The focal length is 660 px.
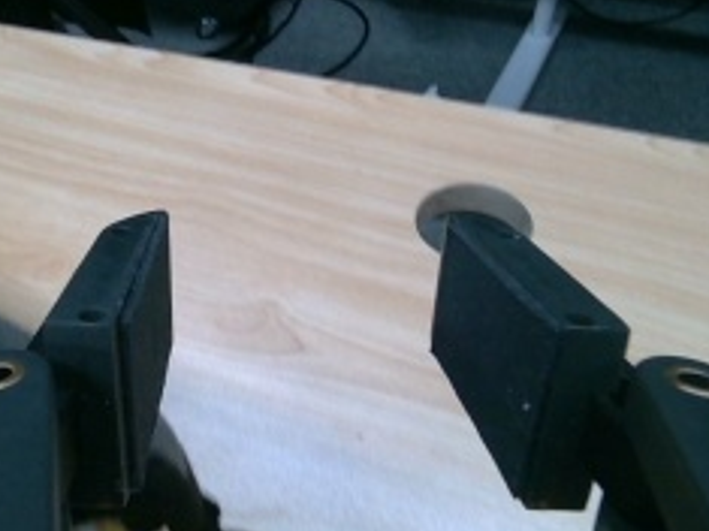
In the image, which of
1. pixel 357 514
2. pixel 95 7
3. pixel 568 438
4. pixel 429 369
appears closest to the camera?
pixel 568 438

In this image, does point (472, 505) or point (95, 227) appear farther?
point (95, 227)

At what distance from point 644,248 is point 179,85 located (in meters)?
0.26

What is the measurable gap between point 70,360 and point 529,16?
1.70m

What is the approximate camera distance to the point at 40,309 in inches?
10.61

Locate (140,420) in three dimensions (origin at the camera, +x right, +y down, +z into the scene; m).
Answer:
(-0.026, 0.019, 0.077)

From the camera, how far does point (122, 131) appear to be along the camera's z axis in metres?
0.35

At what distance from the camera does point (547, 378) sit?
3.08 inches

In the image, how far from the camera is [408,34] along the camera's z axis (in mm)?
1567

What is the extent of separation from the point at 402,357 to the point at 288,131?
5.89 inches

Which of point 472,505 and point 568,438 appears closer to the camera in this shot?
point 568,438

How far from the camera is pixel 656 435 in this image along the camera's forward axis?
6.8 centimetres

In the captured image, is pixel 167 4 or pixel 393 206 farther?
pixel 167 4

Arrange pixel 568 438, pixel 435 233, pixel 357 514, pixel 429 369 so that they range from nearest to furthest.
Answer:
pixel 568 438, pixel 357 514, pixel 429 369, pixel 435 233

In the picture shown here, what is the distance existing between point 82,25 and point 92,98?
45.86 inches

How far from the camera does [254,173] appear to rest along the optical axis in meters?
0.33

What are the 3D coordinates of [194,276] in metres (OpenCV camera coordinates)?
(-0.070, 0.005, 0.281)

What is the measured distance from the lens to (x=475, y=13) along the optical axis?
161.6 centimetres

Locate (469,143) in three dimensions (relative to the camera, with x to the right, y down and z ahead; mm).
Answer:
(55, -61, 337)

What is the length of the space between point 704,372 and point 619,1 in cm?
177.4

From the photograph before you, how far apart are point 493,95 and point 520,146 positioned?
106.6 centimetres

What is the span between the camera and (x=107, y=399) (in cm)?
7.1

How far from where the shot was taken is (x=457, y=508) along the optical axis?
0.22m
